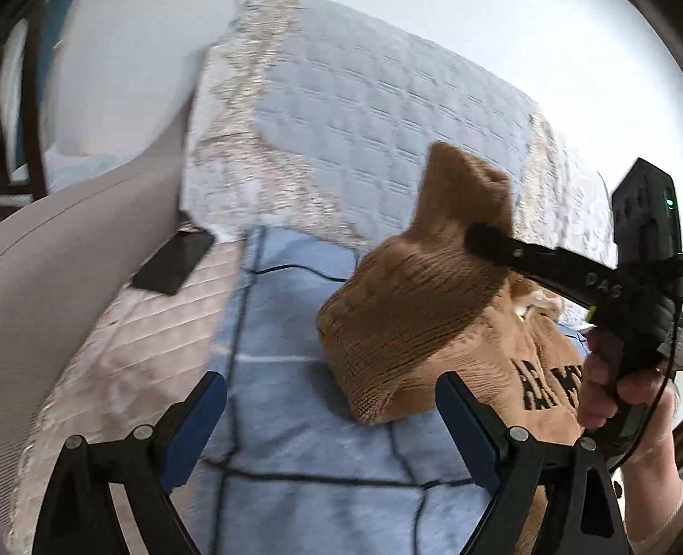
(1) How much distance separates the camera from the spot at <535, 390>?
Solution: 0.326 m
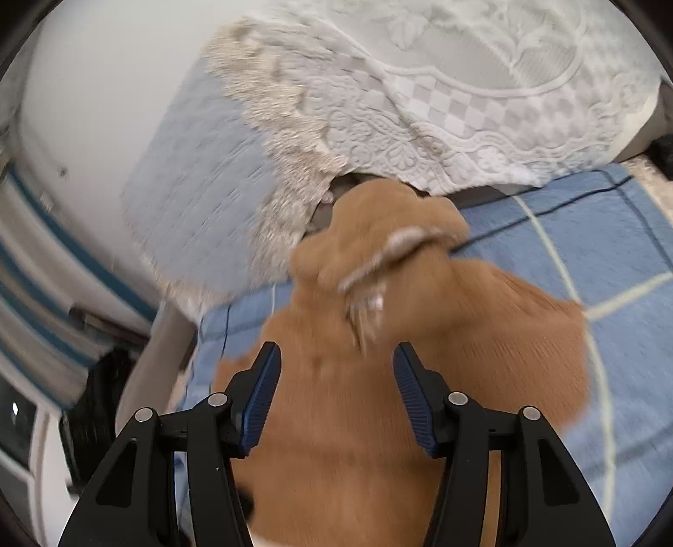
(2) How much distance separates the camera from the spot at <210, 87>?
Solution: 0.343 m
